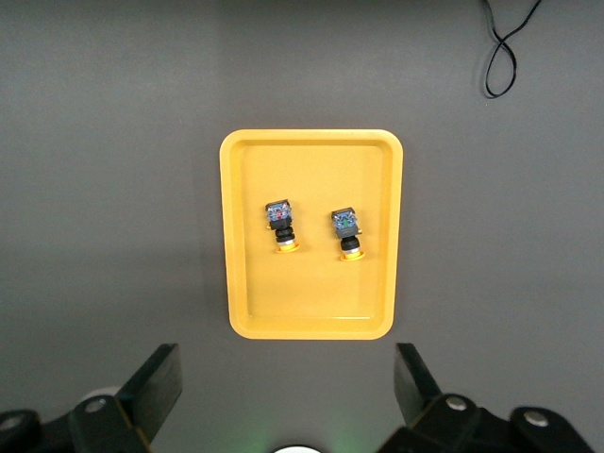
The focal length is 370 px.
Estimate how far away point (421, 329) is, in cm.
61.8
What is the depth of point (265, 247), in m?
0.589
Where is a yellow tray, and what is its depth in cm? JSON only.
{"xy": [309, 294], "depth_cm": 60.8}
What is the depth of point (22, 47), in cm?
52.8
